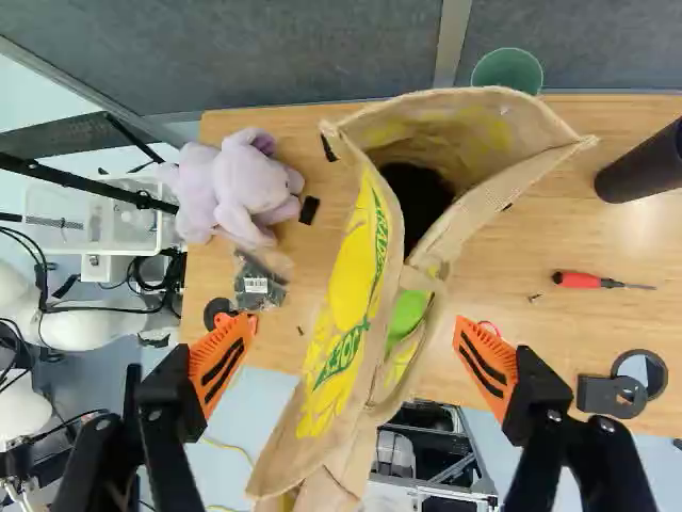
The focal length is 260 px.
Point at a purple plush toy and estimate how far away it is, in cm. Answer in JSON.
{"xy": [237, 185], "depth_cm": 42.7}
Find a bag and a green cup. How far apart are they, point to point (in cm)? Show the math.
Bag: pixel (346, 309), depth ≈ 40.0 cm
Green cup: pixel (507, 72), depth ≈ 39.1 cm
Offset across the image ≈ 44.9 cm
Depth offset = 40.0 − 39.1 = 0.9 cm
Distance = √(offset across the image² + depth offset²) = √(44.9² + 0.9²) = 44.9 cm
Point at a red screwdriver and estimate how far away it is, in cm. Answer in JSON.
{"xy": [581, 280], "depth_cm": 43.6}
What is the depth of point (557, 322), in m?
0.46
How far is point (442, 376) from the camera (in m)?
0.50
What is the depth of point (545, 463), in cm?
8.7
